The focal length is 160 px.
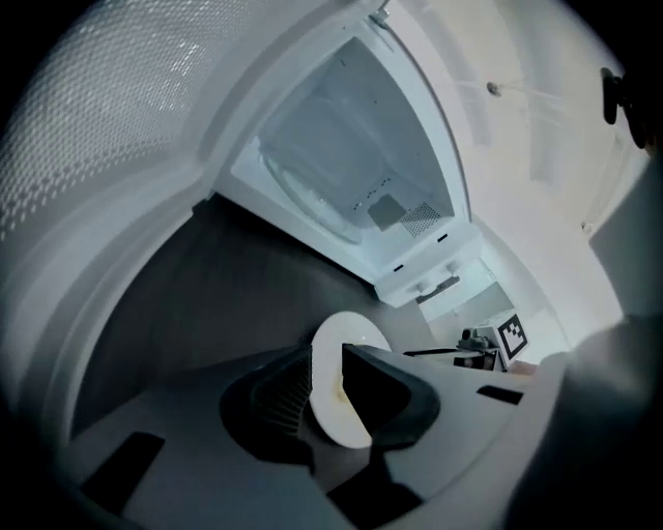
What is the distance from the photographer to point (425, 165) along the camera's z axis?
19.5 cm

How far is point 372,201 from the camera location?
1.253 feet

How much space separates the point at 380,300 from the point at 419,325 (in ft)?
0.99

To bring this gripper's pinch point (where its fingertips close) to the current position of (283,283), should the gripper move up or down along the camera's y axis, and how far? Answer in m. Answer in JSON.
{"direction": "up", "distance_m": 0.036}

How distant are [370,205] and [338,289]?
25.3 cm

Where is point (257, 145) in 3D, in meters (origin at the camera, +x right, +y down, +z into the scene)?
(-0.115, -0.193, 0.196)

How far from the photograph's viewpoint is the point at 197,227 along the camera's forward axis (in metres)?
0.12

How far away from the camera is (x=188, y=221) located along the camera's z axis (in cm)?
11.1

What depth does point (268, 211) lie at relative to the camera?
168 millimetres

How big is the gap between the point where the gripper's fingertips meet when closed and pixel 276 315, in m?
0.07

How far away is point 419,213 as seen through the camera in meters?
0.27

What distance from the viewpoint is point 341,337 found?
0.578 ft

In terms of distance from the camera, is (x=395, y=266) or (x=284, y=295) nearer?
(x=284, y=295)

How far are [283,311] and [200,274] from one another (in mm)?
81

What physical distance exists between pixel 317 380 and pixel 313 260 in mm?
162

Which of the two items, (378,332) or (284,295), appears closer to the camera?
(284,295)

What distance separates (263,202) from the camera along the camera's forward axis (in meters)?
0.16

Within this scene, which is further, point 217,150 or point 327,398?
point 327,398

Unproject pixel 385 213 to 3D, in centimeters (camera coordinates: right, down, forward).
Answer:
(12.6, -12.2, 33.3)

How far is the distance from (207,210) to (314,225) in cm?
12.7

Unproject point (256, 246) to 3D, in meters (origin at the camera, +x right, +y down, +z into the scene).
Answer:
(-0.083, -0.023, 0.165)

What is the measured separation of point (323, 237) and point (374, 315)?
18.5 centimetres

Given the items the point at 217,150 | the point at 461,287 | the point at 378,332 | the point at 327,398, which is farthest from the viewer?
the point at 461,287

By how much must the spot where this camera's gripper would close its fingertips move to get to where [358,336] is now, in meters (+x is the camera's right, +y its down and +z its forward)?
(0.029, 0.037, 0.082)

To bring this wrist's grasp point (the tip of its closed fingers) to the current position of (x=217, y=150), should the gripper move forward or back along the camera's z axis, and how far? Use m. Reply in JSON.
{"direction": "back", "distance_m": 0.027}

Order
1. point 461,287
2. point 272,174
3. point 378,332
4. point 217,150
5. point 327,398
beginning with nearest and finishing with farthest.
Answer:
point 217,150
point 327,398
point 272,174
point 378,332
point 461,287

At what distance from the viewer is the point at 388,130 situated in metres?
0.22
